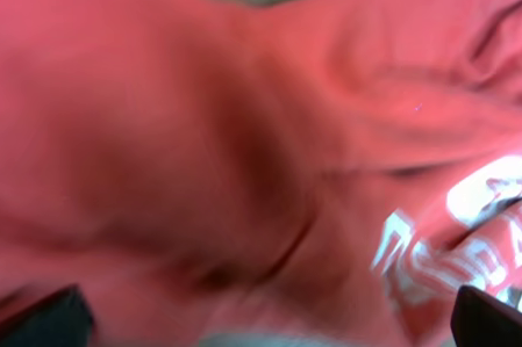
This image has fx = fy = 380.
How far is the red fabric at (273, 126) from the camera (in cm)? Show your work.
Actual size ≈ 12.3 cm
Edges: (273, 7), (273, 331)
Size in pixels = 331 - 7 = 324 px
Distance = focal length · actual size / size in pixels = 380 · 12.3 / 324 = 14.4 cm
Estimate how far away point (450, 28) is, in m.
0.182
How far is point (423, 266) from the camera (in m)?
0.195
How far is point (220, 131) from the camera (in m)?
0.128
